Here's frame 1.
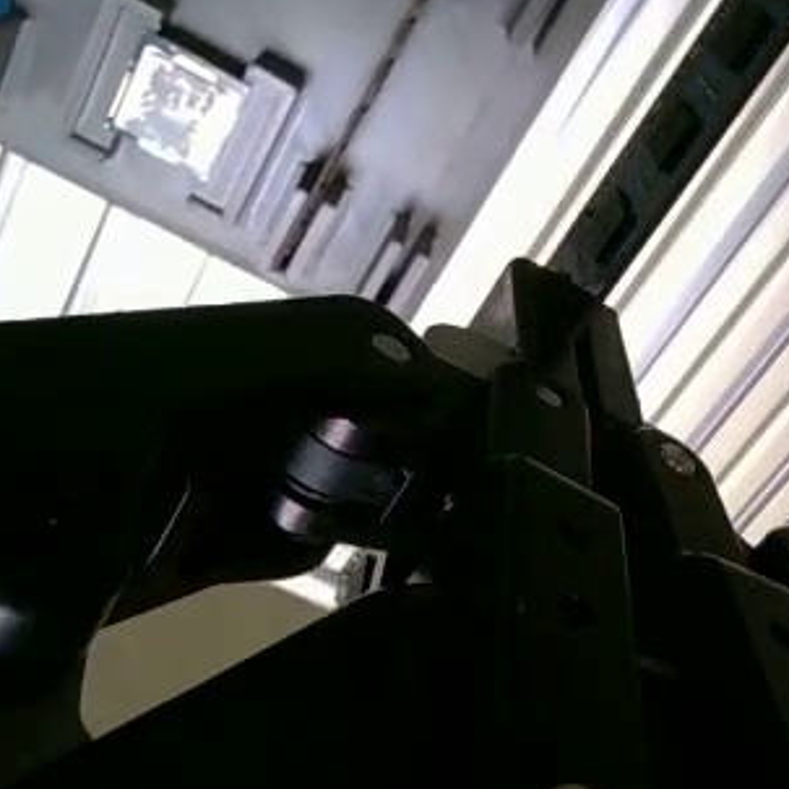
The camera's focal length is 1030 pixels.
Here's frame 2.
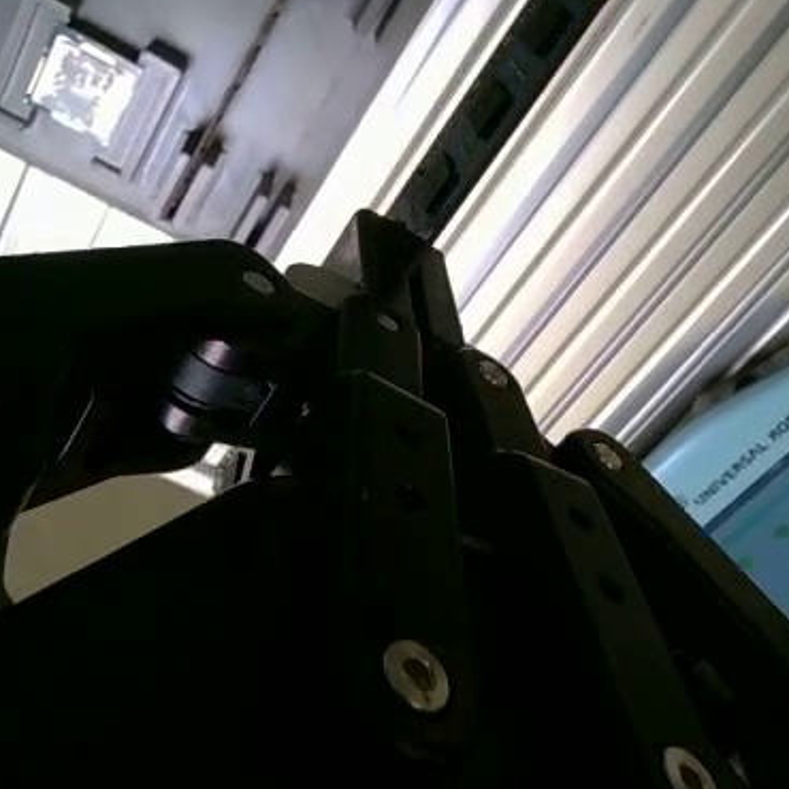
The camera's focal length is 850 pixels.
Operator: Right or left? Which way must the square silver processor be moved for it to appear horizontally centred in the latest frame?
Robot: right
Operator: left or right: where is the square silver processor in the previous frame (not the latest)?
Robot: left
